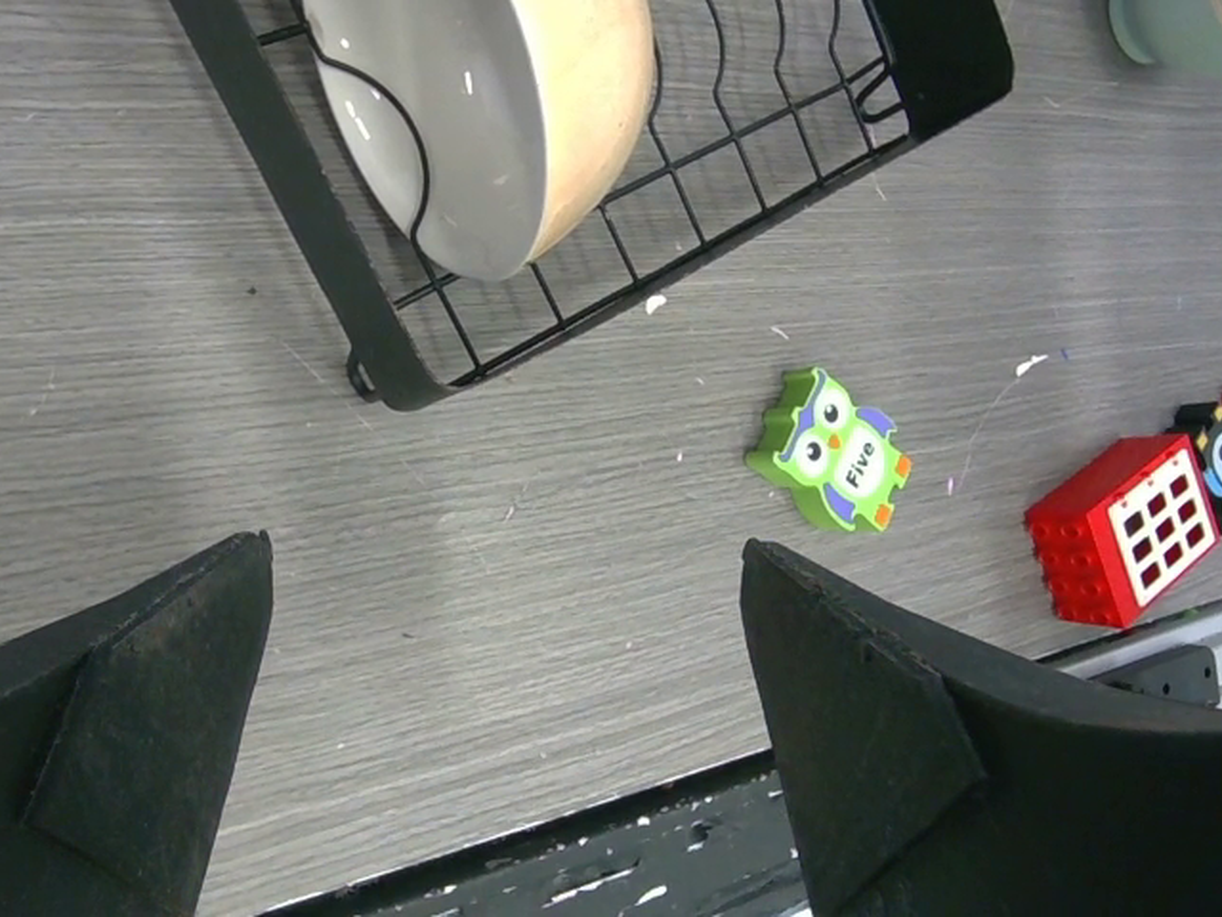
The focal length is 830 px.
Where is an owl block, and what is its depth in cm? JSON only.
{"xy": [823, 453], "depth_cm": 34.4}
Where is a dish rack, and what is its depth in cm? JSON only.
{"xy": [806, 86], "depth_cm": 35.4}
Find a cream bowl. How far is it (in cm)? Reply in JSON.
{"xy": [514, 77], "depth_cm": 18.6}
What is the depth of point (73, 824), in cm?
8.4
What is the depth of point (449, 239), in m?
0.262
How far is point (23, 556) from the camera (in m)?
0.241
